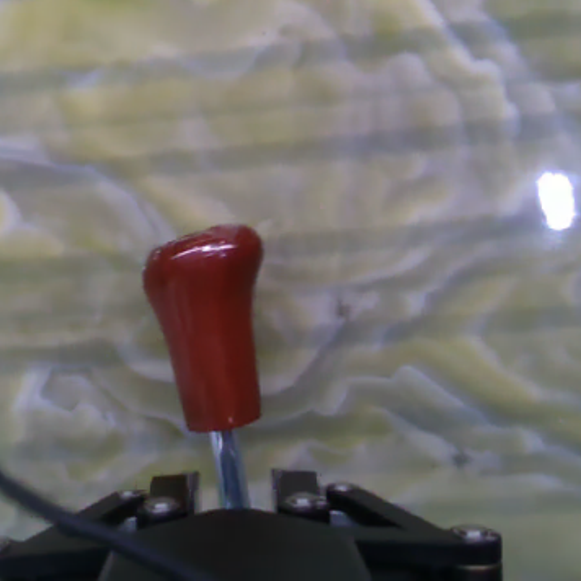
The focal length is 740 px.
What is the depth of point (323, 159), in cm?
31.2
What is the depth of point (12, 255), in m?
0.319
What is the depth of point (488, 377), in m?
0.316
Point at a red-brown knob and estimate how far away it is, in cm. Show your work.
Location: (203, 268)
Opposite edges: (203, 232), (203, 431)
Size in the image = 431 - 232 = 199 px
Actual size ≈ 7.2 cm
Distance from the camera = focal length · actual size / size in the image = 740 · 7.2 / 199 = 26.8 cm
